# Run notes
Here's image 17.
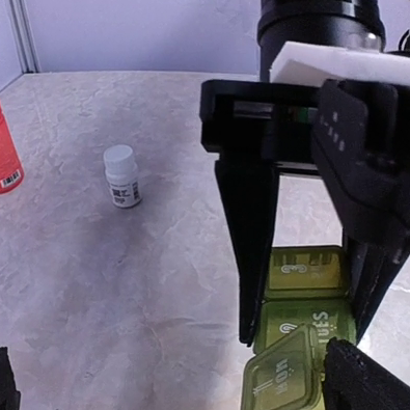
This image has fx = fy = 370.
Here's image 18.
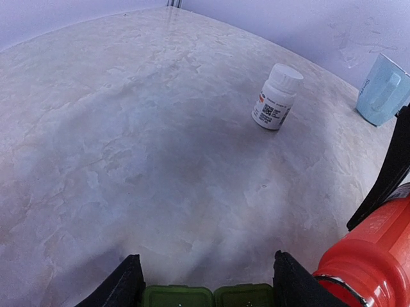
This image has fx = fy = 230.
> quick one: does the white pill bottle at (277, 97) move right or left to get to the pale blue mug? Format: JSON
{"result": "right"}
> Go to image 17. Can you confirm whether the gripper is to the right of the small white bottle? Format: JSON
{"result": true}
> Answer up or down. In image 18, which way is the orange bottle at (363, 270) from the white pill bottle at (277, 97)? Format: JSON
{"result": "down"}
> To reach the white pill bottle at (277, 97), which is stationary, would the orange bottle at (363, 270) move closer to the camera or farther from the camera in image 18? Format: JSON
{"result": "farther"}
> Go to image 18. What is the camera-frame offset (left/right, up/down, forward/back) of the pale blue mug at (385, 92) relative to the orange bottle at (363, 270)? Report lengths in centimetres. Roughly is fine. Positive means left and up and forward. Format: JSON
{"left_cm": -22, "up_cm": 14, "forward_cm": 20}
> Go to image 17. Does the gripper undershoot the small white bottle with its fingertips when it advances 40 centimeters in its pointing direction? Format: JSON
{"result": false}
